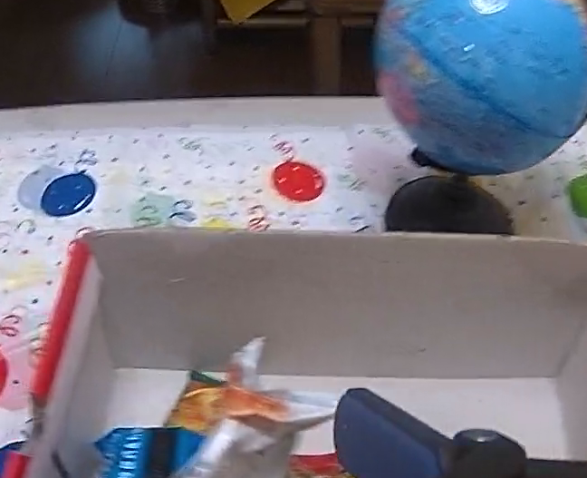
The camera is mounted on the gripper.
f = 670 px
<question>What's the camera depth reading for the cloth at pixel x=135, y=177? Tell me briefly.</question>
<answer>It's roughly 52.0 centimetres from the lens.</answer>
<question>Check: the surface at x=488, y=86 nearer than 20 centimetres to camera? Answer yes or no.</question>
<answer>No</answer>
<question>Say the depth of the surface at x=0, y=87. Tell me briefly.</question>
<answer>About 198.8 centimetres.</answer>
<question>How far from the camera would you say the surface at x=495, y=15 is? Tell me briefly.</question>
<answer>33.2 centimetres.</answer>
